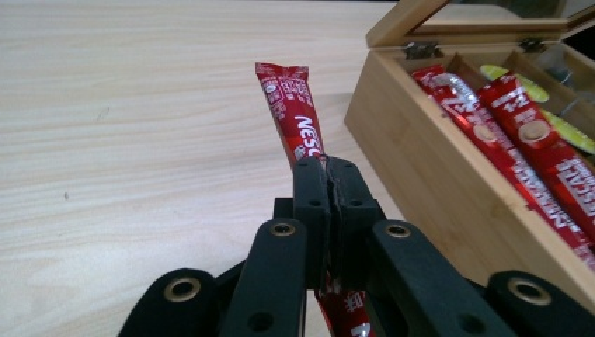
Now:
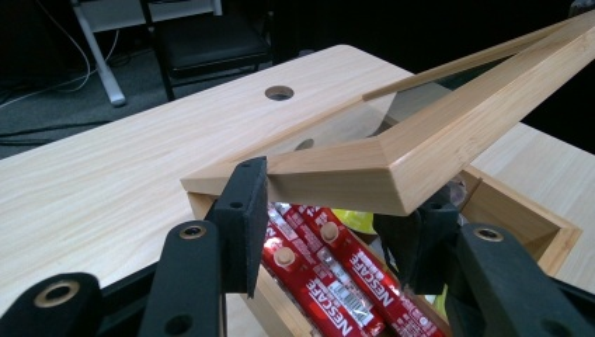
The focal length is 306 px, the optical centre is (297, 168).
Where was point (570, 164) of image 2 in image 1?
out of view
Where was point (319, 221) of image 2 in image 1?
[520, 117]
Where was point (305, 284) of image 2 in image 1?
[510, 165]
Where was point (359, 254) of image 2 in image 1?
[574, 161]
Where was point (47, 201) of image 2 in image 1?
[195, 43]
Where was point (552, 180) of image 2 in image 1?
out of view
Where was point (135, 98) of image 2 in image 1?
hidden
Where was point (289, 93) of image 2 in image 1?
hidden
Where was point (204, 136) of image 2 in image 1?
[347, 39]
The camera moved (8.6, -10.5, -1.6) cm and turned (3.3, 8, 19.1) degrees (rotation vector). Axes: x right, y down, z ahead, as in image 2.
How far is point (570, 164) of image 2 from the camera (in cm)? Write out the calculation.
Match in image 1: out of view, so can't triangulate
Estimated depth ≈ 40.5 cm
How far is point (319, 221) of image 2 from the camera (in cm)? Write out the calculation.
Match in image 1: (520, 117)
Lens distortion: small
With the camera's turn undone = (520, 117) rotated by (-3.3, -8, -19.1) degrees = (436, 81)
Parallax in y = 81 - 221 = -140 px
Pixels from centre = 81 - 168 = -87 px
Depth = (focal length * move down - pixels from centre * move ahead) / parallax = (306 * (-10.5) - (-87) * (-1.6)) / (-140) = (-3213 - 139.2) / (-140) = -3352.2 / (-140) = 23.9 cm
